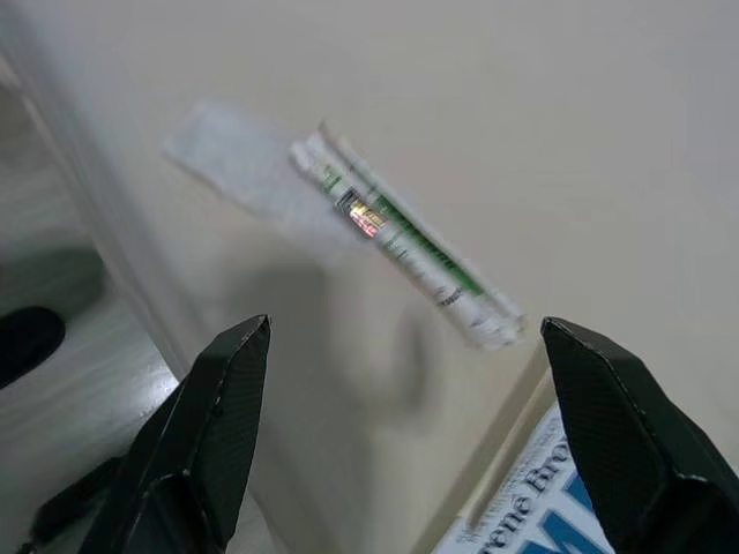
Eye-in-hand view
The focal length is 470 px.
Looking at this photo, what's the depth of the tube near (404, 237)?
[A] 21.7 centimeters
[B] 13.7 centimeters
Answer: [A] 21.7 centimeters
the depth at point (387, 163)?
[A] 22.4 centimeters
[B] 48.2 centimeters
Answer: [A] 22.4 centimeters
How far off is point (134, 163) from whoever took this picture?
[A] 20.2 centimeters
[B] 30.7 centimeters
Answer: [A] 20.2 centimeters
